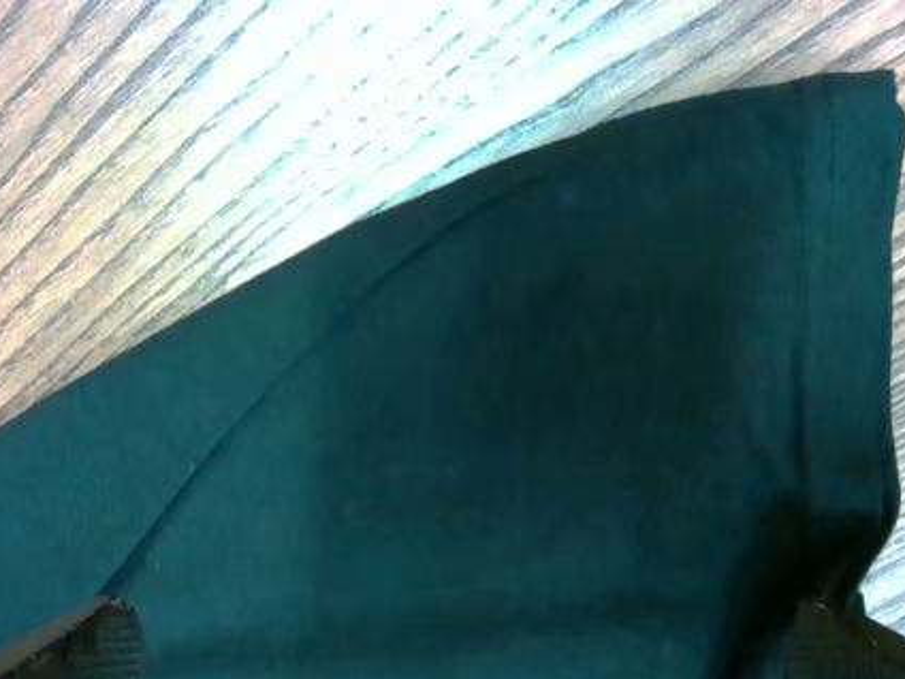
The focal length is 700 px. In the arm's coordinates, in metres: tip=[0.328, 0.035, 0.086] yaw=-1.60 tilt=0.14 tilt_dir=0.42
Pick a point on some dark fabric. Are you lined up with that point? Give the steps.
Dark fabric: at (496, 455)
Going straight down, the gripper lands at: (486, 408)
Error right in the picture ≈ 0.002 m
Error up in the picture ≈ -0.014 m
Picture right, in the arm's axes = (cos(yaw), sin(yaw)) = (cos(-1.60), sin(-1.60)) = (-0.029, -1.000)
Picture up, in the arm's axes = (-sin(yaw), cos(yaw)) = (1.000, -0.029)
Move = error right × picture right + error up × picture up = 0.002 × (-0.029, -1.000) + (-0.014) × (1.000, -0.029) = (-0.014, -0.002) m
Target = tip + move = (0.328, 0.035) + (-0.014, -0.002) = (0.314, 0.033) m
Length of the move = √((-0.014)² + (-0.002)²) = 0.014 m
Lined up (within 0.02 m)? 0.014 < 0.02, so yes
